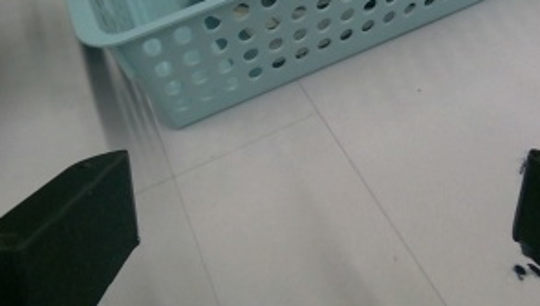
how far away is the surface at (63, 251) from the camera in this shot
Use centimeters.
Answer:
In this image, the depth of the surface at (63, 251) is roughly 6.7 centimeters.
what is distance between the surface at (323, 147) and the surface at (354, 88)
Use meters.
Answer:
A string stretched from the surface at (323, 147) to the surface at (354, 88) would measure 0.046 meters.
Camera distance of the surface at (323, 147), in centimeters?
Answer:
In camera coordinates, the surface at (323, 147) has a depth of 22.2 centimeters.
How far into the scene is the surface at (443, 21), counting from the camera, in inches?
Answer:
The surface at (443, 21) has a depth from the camera of 10.2 inches.
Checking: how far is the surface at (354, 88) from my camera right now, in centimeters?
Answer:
The surface at (354, 88) has a depth from the camera of 24.0 centimeters.
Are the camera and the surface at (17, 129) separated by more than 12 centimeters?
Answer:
Yes
